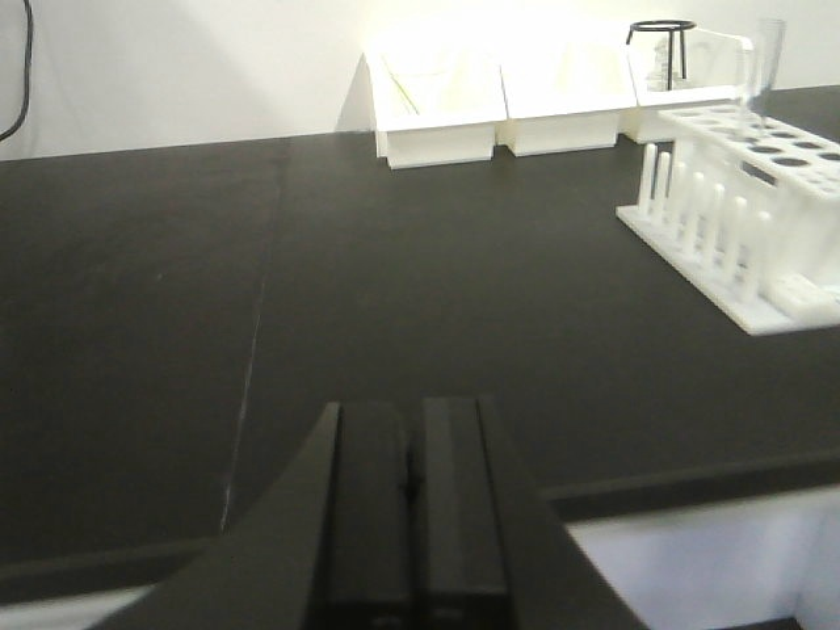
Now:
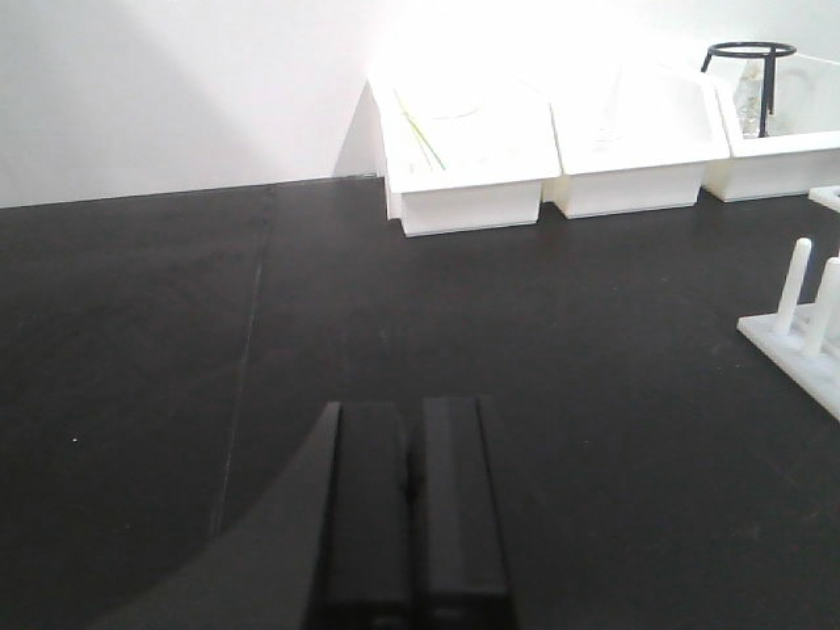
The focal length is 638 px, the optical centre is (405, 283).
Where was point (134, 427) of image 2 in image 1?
[200, 270]
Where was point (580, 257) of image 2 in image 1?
[519, 179]
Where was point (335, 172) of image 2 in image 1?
[336, 128]
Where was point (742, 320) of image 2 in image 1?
[619, 209]
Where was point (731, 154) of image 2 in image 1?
[637, 103]
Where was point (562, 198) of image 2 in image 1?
[512, 141]
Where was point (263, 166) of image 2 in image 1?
[279, 122]
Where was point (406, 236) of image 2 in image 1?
[391, 169]
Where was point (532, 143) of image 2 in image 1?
[486, 96]
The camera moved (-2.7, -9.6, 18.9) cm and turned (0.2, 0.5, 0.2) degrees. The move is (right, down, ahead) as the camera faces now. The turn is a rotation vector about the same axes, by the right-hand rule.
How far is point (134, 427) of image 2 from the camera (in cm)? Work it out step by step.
In image 1: (200, 270)
Lens distortion: small
Without the rotation = (200, 270) rotated by (-0.2, -0.5, -0.2) degrees = (194, 273)
Disparity in y = 273 - 427 = -154 px
Pixels from centre = 273 - 283 = -10 px
Depth = (focal length * move down - pixels from centre * move ahead) / disparity = (638 * (-9.6) - (-10) * 18.9) / (-154) = (-6124.8 - (-189)) / (-154) = -5935.8 / (-154) = 38.5 cm
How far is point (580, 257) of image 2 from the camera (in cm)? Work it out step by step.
In image 1: (519, 179)
Lens distortion: small
Without the rotation = (519, 179) rotated by (-0.2, -0.5, -0.2) degrees = (513, 181)
Disparity in y = 181 - 257 = -76 px
Pixels from centre = 181 - 283 = -102 px
Depth = (focal length * move down - pixels from centre * move ahead) / disparity = (638 * (-9.6) - (-102) * 18.9) / (-76) = (-6124.8 - (-1927.8)) / (-76) = -4197 / (-76) = 55.2 cm
